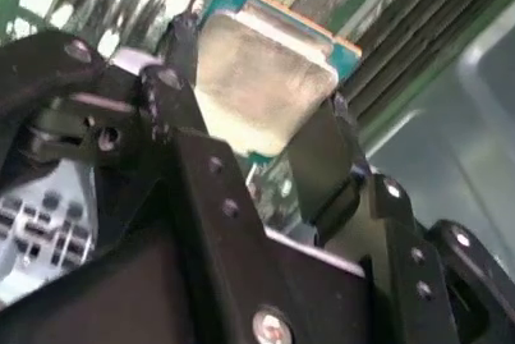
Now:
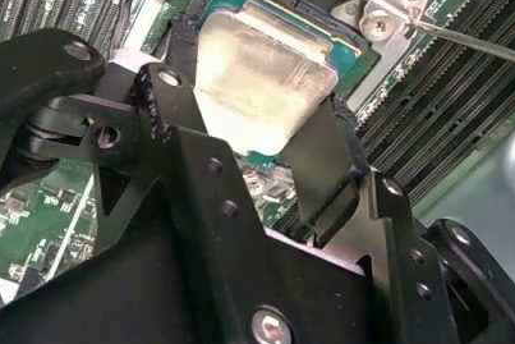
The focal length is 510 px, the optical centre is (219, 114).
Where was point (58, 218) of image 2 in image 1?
hidden
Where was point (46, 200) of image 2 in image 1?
hidden
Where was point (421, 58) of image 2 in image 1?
out of view
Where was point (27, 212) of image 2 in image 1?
hidden
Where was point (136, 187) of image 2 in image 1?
on the gripper
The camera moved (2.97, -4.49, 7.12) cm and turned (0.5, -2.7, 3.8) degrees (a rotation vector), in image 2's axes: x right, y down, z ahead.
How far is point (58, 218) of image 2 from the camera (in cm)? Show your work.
Same point in image 1: hidden, so can't triangulate
Depth ~ 20.0 cm
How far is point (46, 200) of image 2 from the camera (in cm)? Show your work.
Same point in image 1: hidden, so can't triangulate
Depth ~ 19.4 cm
